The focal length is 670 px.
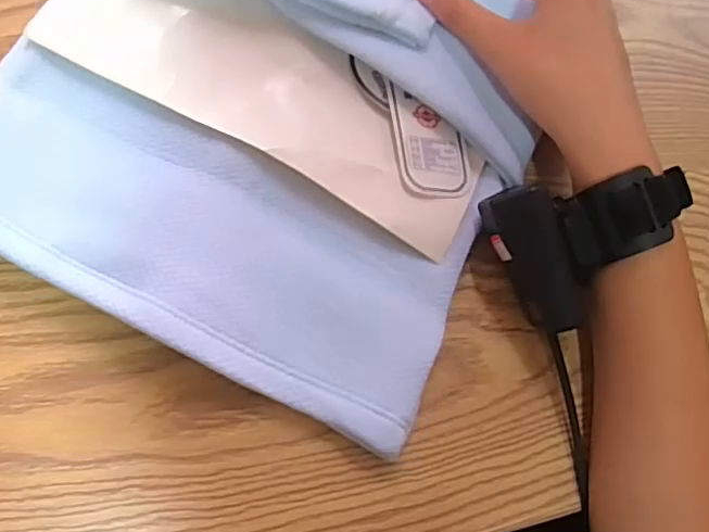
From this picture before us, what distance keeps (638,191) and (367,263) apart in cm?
13.5

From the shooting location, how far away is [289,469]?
29.3cm

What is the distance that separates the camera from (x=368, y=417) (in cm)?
29.5

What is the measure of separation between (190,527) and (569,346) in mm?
216

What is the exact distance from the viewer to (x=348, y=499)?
298mm

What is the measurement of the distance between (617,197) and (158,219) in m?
0.21

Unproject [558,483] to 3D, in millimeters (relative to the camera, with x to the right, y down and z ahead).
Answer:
(114, 108, 332)

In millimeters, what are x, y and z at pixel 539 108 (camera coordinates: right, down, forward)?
(94, -76, 313)

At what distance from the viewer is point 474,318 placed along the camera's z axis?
333mm

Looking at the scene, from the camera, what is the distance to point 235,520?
28.1cm

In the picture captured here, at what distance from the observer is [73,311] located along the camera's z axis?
0.916 feet

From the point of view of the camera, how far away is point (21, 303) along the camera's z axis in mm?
274

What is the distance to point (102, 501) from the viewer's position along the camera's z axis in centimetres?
26.6

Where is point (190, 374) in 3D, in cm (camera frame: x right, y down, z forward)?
(-7.3, 4.9, 28.8)

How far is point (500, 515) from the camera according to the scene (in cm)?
31.9
